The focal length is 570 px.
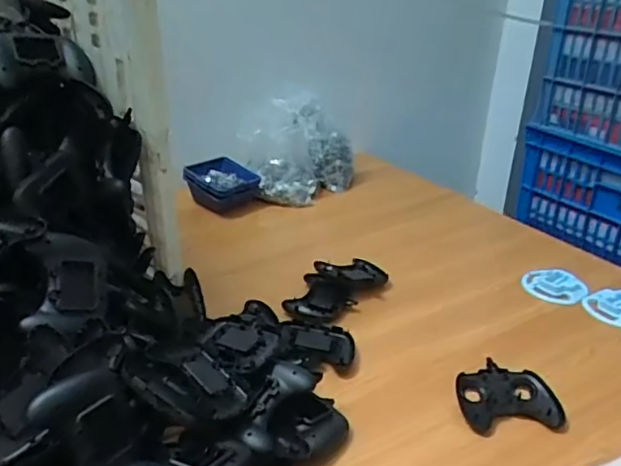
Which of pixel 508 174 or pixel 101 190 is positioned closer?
pixel 101 190

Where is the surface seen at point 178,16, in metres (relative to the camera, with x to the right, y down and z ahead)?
(-0.222, -0.363, 0.938)

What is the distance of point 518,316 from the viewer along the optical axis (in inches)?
37.26

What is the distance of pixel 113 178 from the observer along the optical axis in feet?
2.371

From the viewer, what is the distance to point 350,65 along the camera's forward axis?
1296 millimetres

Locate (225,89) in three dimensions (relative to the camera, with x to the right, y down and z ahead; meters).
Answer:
(-0.167, -0.280, 1.100)

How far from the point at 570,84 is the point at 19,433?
1179 millimetres

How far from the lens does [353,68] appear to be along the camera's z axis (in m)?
1.243

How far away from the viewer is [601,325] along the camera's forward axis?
916mm

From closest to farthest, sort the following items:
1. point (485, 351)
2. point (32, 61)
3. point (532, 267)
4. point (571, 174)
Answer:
point (32, 61), point (485, 351), point (532, 267), point (571, 174)

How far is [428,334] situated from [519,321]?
16.5cm

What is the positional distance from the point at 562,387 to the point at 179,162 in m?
0.872

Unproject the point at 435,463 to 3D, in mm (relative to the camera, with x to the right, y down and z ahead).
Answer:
(143, 265, 659)

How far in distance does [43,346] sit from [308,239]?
0.642 metres

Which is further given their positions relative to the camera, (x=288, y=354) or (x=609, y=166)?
(x=609, y=166)

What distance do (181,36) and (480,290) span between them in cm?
68.6

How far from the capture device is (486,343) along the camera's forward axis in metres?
0.881

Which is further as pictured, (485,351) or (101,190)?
(485,351)

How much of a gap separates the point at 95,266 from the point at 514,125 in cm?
131.5

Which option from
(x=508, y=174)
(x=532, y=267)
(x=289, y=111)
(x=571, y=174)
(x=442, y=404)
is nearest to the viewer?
(x=442, y=404)

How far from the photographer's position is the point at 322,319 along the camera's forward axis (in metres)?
0.892

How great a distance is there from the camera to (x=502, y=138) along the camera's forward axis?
1.660 m

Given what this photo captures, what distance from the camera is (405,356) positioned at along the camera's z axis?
83.6 centimetres
